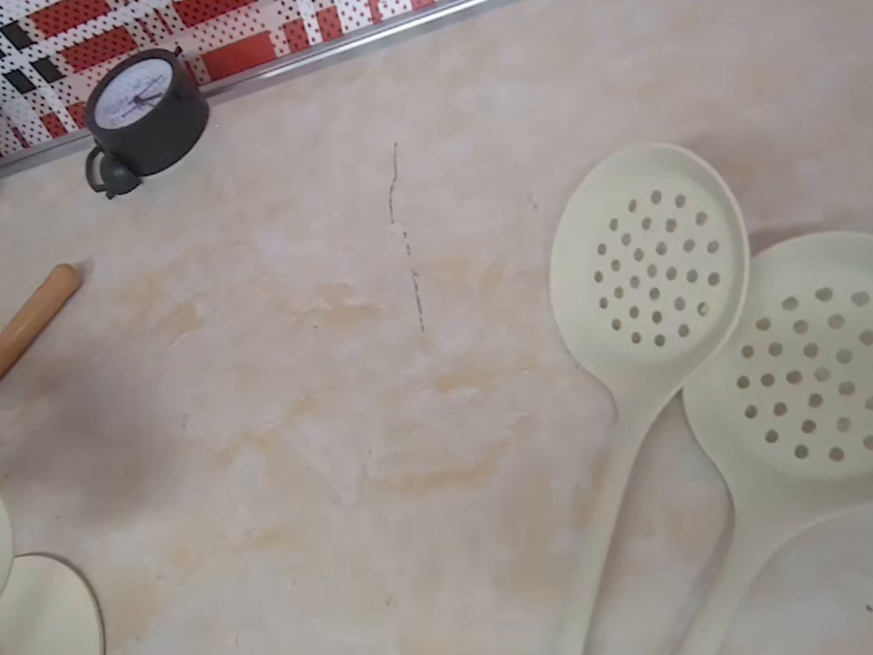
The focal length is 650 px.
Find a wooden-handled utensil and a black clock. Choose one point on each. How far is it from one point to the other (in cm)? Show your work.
Wooden-handled utensil: pixel (43, 305), depth ≈ 47.8 cm
Black clock: pixel (145, 103), depth ≈ 51.1 cm
Offset in the image plane ≈ 16.6 cm
Depth offset = 51.1 - 47.8 = 3.3 cm
Straight-line distance = sqrt(offset in the image plane^2 + depth offset^2) = sqrt(16.6^2 + 3.3^2) = 16.9 cm
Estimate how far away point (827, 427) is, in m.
0.272
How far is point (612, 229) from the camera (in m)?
0.325
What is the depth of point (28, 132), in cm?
63.8
